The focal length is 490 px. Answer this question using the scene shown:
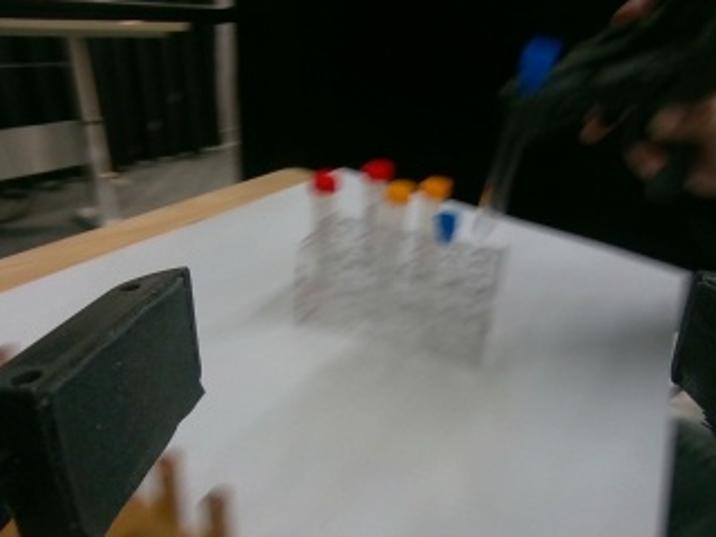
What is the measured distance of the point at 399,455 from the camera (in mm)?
299

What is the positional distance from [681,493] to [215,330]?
34.3 cm

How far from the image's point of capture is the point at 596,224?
106.7cm

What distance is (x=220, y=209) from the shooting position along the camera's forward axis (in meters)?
0.646

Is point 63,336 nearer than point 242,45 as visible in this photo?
Yes

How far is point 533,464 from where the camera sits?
29.8 cm

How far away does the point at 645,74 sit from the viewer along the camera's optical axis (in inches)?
9.34

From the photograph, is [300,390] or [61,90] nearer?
[300,390]

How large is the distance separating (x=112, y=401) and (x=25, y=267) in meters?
0.518

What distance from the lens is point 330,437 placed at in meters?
0.307

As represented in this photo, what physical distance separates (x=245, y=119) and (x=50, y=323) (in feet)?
4.239

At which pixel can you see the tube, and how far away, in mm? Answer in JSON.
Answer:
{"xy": [520, 124], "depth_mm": 256}

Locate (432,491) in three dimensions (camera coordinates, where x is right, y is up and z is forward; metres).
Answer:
(0.044, -0.129, 0.278)

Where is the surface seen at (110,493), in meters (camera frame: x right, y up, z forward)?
(-0.032, -0.029, 0.065)

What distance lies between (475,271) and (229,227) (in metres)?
0.310

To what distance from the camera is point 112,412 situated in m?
0.065

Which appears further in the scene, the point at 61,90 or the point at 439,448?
the point at 61,90

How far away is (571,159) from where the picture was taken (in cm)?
106.7
